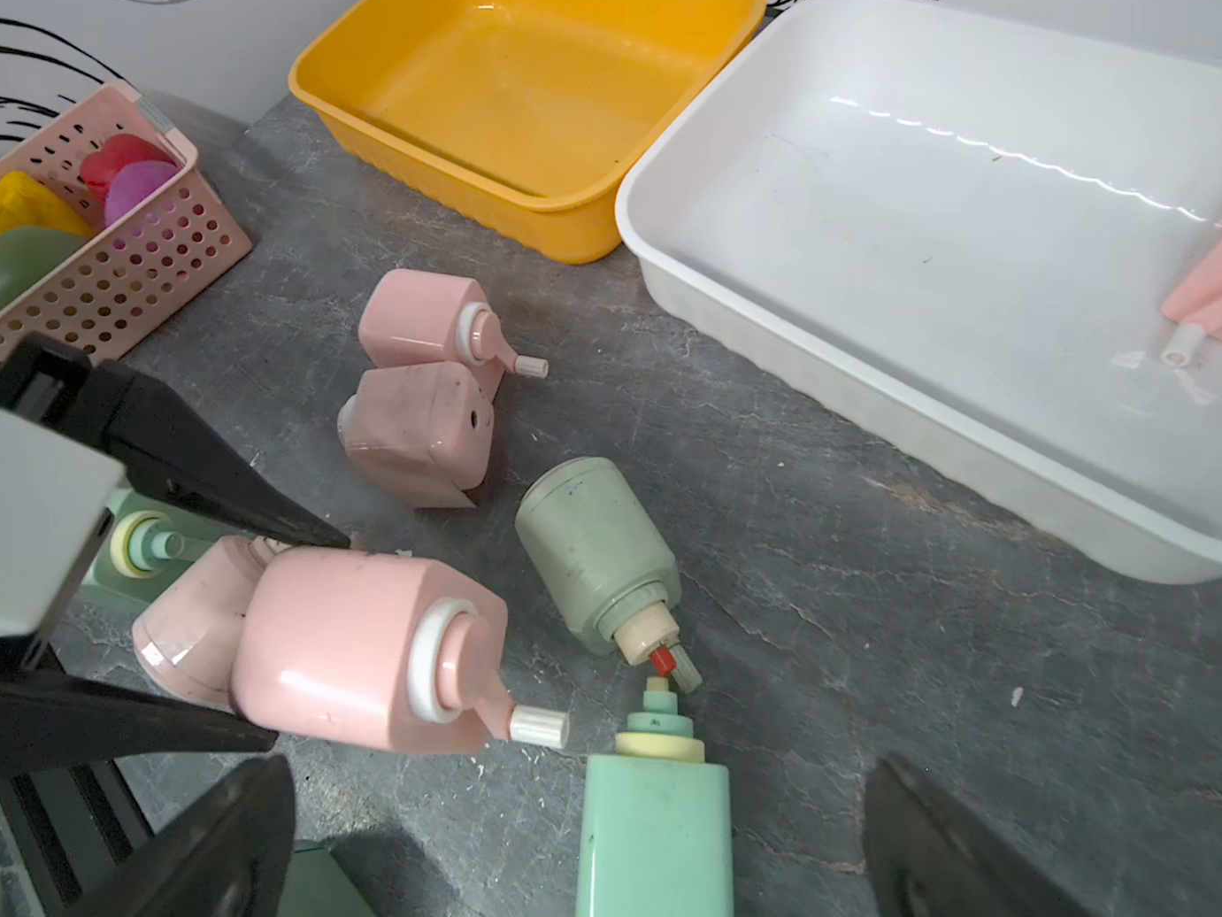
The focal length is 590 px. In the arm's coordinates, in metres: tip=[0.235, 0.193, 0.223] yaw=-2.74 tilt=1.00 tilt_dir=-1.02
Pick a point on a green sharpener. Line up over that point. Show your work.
Green sharpener: pixel (655, 847)
Spot straight below the gripper: (663, 801)
Gap right in the picture ≈ -0.004 m
Gap up in the picture ≈ -0.014 m
Picture right, in the arm's axes = (cos(yaw), sin(yaw)) = (cos(-2.74), sin(-2.74)) = (-0.920, -0.391)
Picture up, in the arm's axes = (-sin(yaw), cos(yaw)) = (0.391, -0.920)
Move = gap right · picture right + gap up · picture up = -0.004 · (-0.920, -0.391) + (-0.014) · (0.391, -0.920) = (-0.002, 0.014) m
Goal = tip + move = (0.235, 0.193) + (-0.002, 0.014) = (0.233, 0.207) m
Distance to move = √((-0.002)² + 0.014²) = 0.014 m
Lined up before the move (within 0.02 m)? 0.014 < 0.02, so yes
